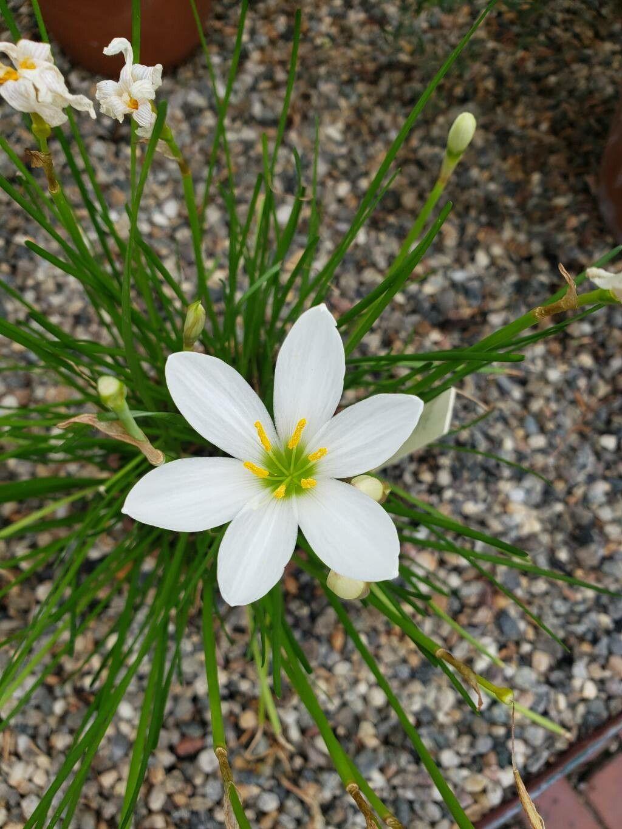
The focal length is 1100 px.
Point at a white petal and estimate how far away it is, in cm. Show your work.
Location: (309, 373)
Edge pixels: (286, 440), (322, 305)
Apparent span = sqrt((322 - 286)^2 + (440 - 305)^2) = 140 px
Actual span ≈ 3.2 cm
Distance = focal length * actual span / apparent span = 1100 * 3.2 / 140 = 25.1 cm
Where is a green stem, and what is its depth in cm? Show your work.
Location: (193, 225)
Edge pixels: (167, 124), (217, 336)
Apparent span = sqrt((217 - 167)^2 + (336 - 124)^2) = 218 px
Actual span ≈ 5.9 cm
Distance = focal length * actual span / apparent span = 1100 * 5.9 / 218 = 29.8 cm
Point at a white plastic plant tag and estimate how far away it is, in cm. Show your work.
Location: (428, 425)
Edge pixels: (385, 466), (454, 388)
Apparent span = sqrt((454 - 385)^2 + (466 - 388)^2) = 104 px
Actual span ≈ 2.9 cm
Distance = focal length * actual span / apparent span = 1100 * 2.9 / 104 = 30.7 cm
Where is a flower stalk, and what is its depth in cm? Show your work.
Location: (444, 175)
Edge pixels: (396, 268), (469, 112)
Apparent span = sqrt((469 - 396)^2 + (268 - 112)^2) = 172 px
Actual span ≈ 4.4 cm
Distance = focal length * actual span / apparent span = 1100 * 4.4 / 172 = 28.1 cm
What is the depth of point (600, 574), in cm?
40.6
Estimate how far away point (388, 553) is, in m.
0.237
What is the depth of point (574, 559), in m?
0.407
